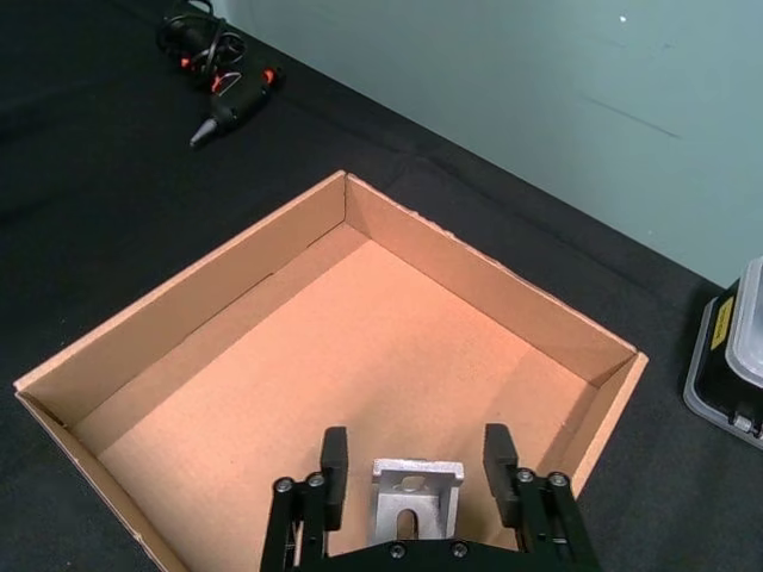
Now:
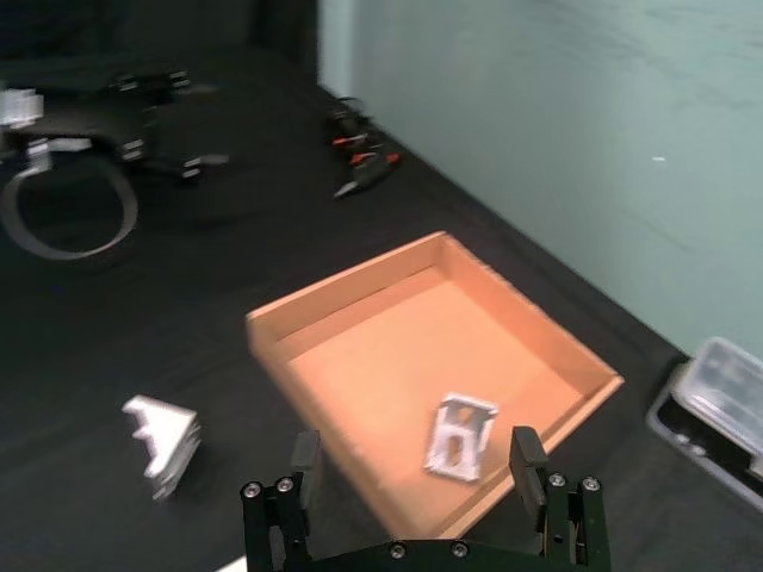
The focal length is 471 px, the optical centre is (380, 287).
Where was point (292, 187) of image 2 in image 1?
[125, 142]
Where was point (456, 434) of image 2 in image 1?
[407, 506]
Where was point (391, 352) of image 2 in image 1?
[291, 377]
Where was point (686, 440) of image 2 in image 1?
[748, 425]
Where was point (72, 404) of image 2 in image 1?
out of view
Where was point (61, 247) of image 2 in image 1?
out of view
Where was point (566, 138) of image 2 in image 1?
[502, 16]
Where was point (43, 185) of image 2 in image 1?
out of view
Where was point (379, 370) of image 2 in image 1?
[274, 414]
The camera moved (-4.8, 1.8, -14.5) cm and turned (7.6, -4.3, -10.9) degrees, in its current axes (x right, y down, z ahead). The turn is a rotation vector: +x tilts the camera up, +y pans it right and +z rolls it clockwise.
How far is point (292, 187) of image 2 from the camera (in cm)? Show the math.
In image 1: (125, 142)
Lens distortion: small
Corrected for the turn = (125, 142) rotated by (-7.6, 4.3, 10.9) degrees = (201, 173)
Disparity in x = 201 - 292 = -91 px
Pixels from centre = 201 - 380 = -179 px
Depth = (focal length * move right - pixels from centre * move ahead) / disparity = (471 * (-4.8) - (-179) * (-14.5)) / (-91) = (-2260.8 - 2595.5) / (-91) = -4856.3 / (-91) = 53.4 cm
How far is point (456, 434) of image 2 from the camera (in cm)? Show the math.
In image 1: (407, 506)
Lens distortion: small
Corrected for the turn = (407, 506) rotated by (-7.6, 4.3, 10.9) degrees = (394, 593)
Disparity in y = 593 - 434 = 159 px
Pixels from centre = 593 - 287 = 306 px
Depth = (focal length * move down - pixels from centre * move ahead) / disparity = (471 * 1.8 - 306 * (-14.5)) / 159 = (847.8 - (-4437)) / 159 = 5284.8 / 159 = 33.2 cm
